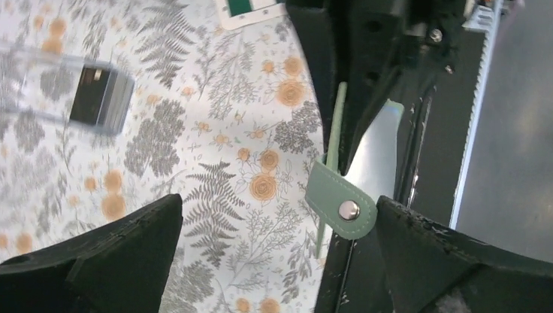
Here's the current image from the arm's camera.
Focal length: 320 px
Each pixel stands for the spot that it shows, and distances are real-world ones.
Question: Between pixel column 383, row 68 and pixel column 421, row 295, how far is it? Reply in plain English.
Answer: It's about 105 mm.

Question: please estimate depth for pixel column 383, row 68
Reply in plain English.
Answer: 157 mm.

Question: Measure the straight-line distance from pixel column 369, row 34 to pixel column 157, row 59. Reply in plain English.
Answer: Around 455 mm.

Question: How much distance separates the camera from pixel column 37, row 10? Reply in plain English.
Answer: That's 555 mm.

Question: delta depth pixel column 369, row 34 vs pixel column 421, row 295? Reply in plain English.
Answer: 45 mm more distance.

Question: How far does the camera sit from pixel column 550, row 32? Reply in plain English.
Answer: I'd estimate 456 mm.

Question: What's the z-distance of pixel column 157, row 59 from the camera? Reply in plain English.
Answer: I'd say 521 mm.

